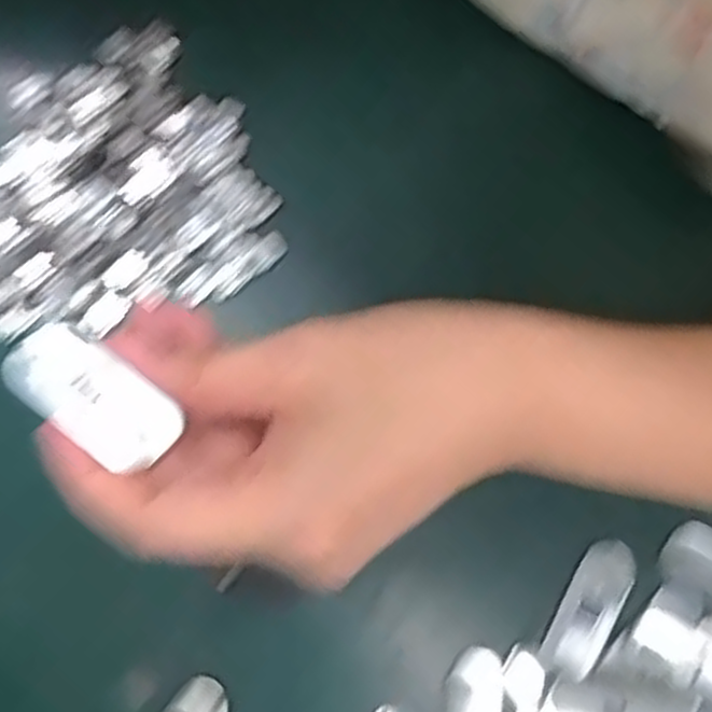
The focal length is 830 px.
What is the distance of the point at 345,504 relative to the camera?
0.21m

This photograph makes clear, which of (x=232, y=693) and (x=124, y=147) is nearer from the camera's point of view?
(x=232, y=693)

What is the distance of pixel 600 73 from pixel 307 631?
22.7 cm

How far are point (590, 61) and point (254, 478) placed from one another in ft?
0.67

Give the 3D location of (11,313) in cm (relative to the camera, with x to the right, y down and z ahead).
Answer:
(-12.6, -1.6, 31.0)

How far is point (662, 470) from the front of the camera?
240 mm

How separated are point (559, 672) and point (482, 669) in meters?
0.03

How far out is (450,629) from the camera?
11.40 inches

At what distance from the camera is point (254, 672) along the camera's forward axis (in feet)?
0.95

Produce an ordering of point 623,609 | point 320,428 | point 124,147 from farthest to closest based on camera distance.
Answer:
point 124,147 → point 623,609 → point 320,428

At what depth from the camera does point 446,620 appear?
0.29 metres

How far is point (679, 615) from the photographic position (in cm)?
28.4

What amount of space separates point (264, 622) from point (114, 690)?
53mm

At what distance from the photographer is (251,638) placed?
0.29 meters

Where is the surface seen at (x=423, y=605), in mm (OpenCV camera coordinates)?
(24, 86, 293)

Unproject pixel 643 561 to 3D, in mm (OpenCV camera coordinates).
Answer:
(99, 71, 288)

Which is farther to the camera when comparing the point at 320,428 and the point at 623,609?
the point at 623,609

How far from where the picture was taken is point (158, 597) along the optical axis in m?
0.30

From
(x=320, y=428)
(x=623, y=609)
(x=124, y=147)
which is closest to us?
(x=320, y=428)

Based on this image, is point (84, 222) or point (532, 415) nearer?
point (532, 415)

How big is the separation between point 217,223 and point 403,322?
11.5 centimetres

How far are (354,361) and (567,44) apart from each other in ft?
0.54

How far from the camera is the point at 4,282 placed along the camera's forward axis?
1.023 feet
